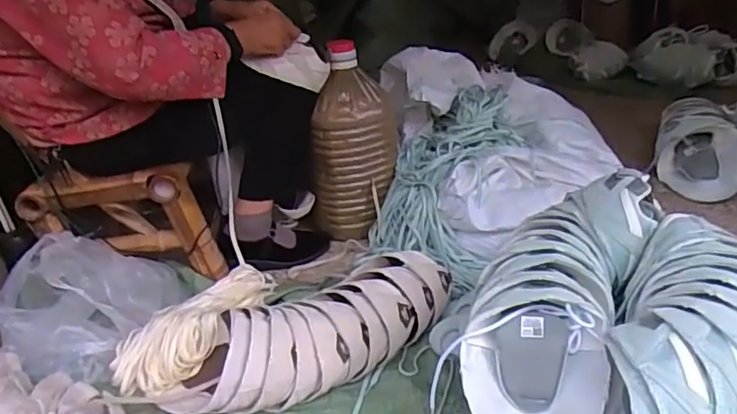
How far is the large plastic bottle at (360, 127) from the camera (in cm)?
122.5
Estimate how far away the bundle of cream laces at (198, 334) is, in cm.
98.3
